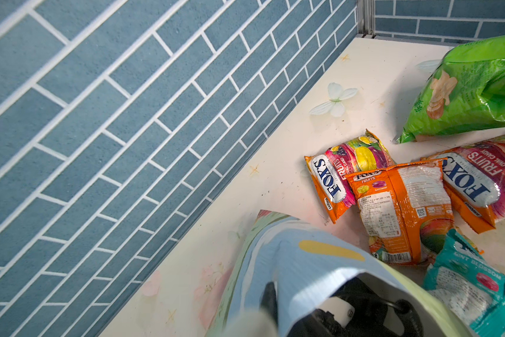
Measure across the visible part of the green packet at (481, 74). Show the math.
Physical size: about 11.8 cm
Edges: (475, 41), (491, 128)
Size in pixels = sqrt((491 - 475)^2 + (128 - 41)^2) = 88 px
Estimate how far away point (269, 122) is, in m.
0.53
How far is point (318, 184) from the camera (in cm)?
37.1
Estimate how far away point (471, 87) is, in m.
0.26
